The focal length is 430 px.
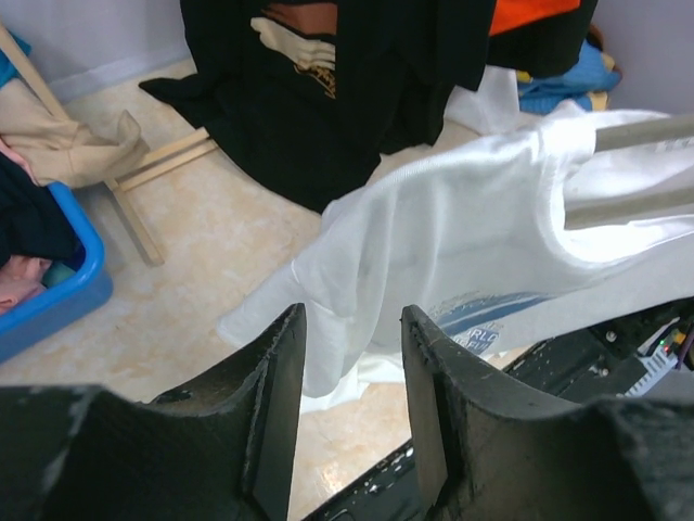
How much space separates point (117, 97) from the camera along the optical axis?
685mm

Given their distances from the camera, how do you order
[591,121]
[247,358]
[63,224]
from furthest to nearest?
1. [63,224]
2. [591,121]
3. [247,358]

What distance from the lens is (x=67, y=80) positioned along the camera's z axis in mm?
682

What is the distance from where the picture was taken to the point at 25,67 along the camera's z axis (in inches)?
15.68

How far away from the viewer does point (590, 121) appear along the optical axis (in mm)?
171

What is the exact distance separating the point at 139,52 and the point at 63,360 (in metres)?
0.52

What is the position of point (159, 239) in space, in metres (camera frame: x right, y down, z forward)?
(-0.273, -0.031, 0.596)

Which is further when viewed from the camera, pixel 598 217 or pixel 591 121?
pixel 598 217

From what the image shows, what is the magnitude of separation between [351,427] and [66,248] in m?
0.41

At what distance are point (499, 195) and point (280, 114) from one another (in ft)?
1.72

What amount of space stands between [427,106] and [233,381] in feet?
2.02

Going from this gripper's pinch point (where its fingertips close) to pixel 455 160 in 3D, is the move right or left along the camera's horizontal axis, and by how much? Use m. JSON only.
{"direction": "right", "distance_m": 0.039}

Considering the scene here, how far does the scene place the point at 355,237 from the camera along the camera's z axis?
187mm

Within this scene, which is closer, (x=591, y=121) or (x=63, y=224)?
(x=591, y=121)

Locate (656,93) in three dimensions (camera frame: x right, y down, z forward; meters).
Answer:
(0.541, -0.297, 0.745)

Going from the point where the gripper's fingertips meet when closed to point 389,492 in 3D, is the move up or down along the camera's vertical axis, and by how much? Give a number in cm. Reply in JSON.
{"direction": "down", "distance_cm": 25.5}

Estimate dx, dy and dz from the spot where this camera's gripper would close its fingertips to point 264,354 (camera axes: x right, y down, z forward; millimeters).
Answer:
(-22, 3, -50)

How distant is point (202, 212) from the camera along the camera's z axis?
61.9 cm

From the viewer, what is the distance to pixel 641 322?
0.60 m

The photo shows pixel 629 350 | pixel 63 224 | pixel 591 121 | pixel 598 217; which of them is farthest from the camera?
pixel 629 350

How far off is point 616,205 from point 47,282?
0.60 meters

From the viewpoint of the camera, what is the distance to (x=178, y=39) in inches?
28.80

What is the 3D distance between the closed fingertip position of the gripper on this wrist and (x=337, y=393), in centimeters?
41.7

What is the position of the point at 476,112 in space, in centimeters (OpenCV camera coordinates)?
(21.2, -25.5, 72.3)

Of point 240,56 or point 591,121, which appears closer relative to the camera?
point 591,121

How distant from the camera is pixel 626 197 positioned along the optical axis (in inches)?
8.50

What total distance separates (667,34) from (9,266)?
3.320 ft
